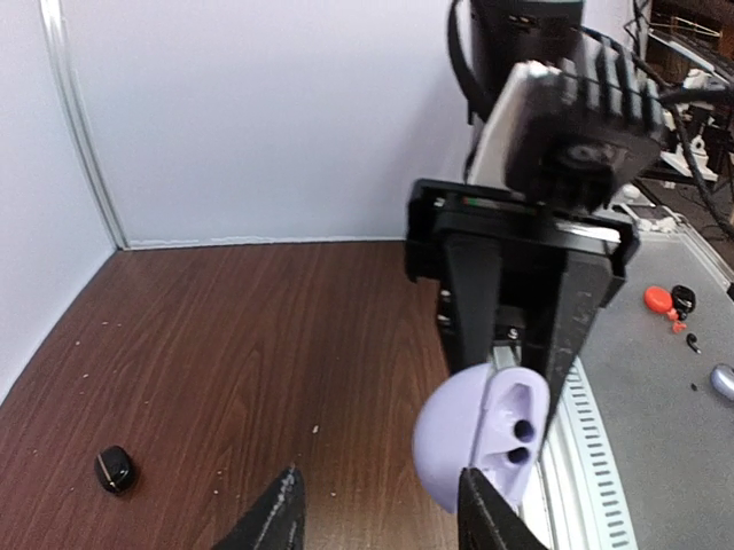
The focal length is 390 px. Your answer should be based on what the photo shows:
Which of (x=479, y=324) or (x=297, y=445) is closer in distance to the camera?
(x=479, y=324)

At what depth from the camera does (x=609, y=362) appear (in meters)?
0.42

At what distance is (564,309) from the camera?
0.413 feet

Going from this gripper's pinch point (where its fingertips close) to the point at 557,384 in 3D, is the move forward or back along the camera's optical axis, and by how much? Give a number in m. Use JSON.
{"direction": "forward", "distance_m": 0.029}

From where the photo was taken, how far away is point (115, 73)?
0.53 metres

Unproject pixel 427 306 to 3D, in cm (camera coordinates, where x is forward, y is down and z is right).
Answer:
(52.6, 2.7, 6.9)

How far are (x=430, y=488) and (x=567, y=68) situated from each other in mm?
114

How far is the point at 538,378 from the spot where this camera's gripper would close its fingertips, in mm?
60

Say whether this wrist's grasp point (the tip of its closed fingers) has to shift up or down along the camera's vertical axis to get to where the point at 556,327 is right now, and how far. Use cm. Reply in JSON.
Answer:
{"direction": "up", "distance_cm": 3.9}

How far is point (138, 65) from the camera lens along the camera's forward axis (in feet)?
1.72

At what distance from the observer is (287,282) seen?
1.913ft

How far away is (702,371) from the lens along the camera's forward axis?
0.39 m

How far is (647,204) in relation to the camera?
0.76 meters

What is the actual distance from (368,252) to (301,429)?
330 mm

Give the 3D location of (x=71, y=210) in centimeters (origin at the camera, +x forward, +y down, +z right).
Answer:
(59.1, -15.1, -60.4)

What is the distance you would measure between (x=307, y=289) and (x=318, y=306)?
1.77 inches

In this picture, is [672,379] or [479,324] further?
[672,379]

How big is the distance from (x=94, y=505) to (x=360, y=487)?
0.974 ft

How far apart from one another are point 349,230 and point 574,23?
61.3 centimetres

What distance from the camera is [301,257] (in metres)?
0.64

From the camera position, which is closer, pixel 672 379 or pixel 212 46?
pixel 672 379

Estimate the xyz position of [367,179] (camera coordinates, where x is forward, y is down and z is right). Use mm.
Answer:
(656, -187, -16)

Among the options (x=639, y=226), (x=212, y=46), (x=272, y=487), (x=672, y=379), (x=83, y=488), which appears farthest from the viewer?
(x=639, y=226)

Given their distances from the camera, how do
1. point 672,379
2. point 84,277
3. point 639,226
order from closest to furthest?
point 672,379 < point 84,277 < point 639,226

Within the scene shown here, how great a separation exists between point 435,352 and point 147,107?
65.1 cm

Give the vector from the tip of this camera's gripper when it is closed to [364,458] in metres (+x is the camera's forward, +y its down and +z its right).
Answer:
(0.263, 0.117, -0.014)

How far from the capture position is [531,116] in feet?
0.25
